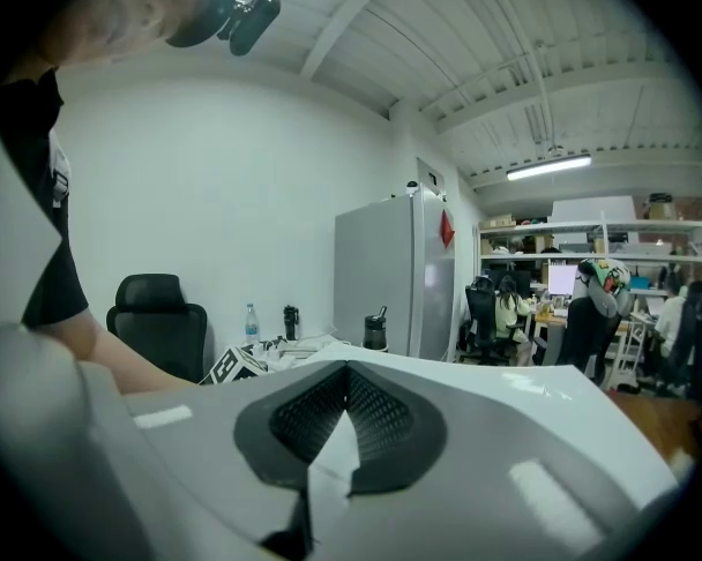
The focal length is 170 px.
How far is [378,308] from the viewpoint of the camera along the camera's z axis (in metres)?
0.798

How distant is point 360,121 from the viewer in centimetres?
117.1

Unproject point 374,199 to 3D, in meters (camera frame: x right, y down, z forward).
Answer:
(0.188, -0.642, 1.286)

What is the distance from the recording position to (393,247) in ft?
2.389

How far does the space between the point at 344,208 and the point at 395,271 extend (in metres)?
0.670

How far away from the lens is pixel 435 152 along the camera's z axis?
1420 mm

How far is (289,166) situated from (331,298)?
0.880m

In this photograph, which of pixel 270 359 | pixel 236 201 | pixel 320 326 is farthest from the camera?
pixel 320 326

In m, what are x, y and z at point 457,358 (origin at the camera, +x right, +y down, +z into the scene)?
(1.392, 1.027, 1.970)

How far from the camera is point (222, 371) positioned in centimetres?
23.2

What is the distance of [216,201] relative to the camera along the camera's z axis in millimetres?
721

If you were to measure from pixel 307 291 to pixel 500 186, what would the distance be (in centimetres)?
359.9

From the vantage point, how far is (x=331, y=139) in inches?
41.28

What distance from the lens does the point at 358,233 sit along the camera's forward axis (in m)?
0.872

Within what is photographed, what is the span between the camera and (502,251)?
7.155 feet

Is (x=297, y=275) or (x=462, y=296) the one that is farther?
(x=462, y=296)

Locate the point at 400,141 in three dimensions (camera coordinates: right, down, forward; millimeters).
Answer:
(451, -1267, 1294)

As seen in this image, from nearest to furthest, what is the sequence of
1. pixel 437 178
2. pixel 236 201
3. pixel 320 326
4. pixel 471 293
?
pixel 236 201 < pixel 320 326 < pixel 437 178 < pixel 471 293

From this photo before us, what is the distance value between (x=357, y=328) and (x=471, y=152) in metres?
2.871

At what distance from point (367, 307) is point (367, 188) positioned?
937 mm

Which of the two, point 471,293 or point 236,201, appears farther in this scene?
point 471,293

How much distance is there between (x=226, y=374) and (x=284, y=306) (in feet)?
2.535
